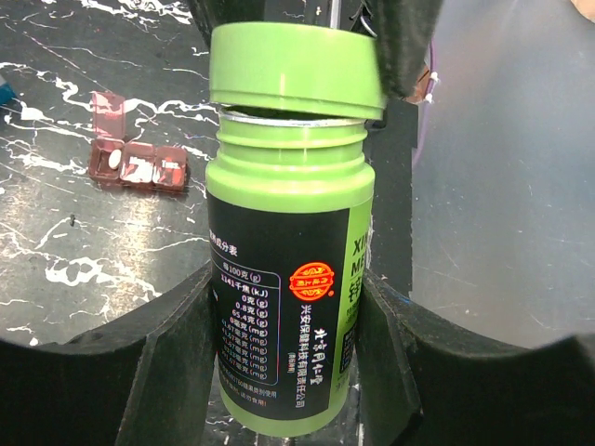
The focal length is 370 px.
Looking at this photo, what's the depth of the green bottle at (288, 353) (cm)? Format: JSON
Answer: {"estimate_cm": 10.4}
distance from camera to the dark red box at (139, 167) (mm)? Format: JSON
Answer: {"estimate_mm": 336}
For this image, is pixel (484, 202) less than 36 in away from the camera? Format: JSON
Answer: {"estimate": true}
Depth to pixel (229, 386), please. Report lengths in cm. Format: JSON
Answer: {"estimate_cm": 12.0}
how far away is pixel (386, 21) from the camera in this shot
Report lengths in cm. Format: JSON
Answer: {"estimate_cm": 8.0}
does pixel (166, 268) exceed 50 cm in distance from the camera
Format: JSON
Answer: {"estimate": false}
